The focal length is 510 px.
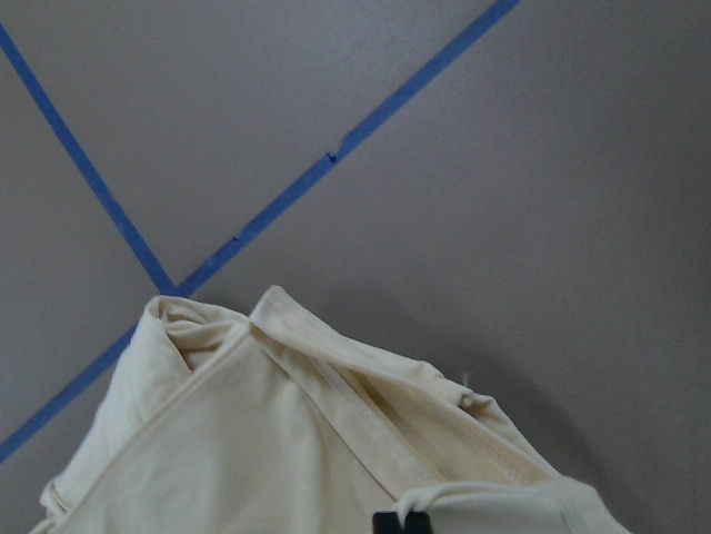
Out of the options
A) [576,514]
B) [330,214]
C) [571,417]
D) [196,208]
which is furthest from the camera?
[196,208]

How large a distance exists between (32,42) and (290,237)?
266mm

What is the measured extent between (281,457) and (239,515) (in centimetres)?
3.4

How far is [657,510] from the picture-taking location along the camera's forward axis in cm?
23.0

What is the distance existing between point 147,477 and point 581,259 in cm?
24.5

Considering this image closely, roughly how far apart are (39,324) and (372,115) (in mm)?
252

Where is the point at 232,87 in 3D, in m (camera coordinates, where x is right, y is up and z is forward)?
(-0.079, 0.114, 0.328)

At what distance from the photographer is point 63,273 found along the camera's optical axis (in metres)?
0.336

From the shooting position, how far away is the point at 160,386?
10.72 inches

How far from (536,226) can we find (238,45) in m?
0.219

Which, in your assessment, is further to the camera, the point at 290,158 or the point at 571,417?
the point at 290,158

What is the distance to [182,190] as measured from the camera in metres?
0.324

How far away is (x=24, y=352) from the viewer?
1.092ft

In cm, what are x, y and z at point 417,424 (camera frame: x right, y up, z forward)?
(2.9, -7.6, 24.7)

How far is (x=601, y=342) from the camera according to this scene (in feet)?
0.813

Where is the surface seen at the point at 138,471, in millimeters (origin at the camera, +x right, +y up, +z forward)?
(-111, -105, 261)

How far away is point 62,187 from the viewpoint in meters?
0.350

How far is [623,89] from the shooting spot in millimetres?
265

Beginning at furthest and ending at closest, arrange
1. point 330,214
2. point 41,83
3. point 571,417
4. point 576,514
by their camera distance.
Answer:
point 41,83
point 330,214
point 571,417
point 576,514

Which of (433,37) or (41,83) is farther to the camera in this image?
(41,83)

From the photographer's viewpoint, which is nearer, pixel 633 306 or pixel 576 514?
pixel 576 514

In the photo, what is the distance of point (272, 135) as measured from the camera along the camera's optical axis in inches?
12.37

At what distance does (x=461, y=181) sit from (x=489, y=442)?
0.439 feet
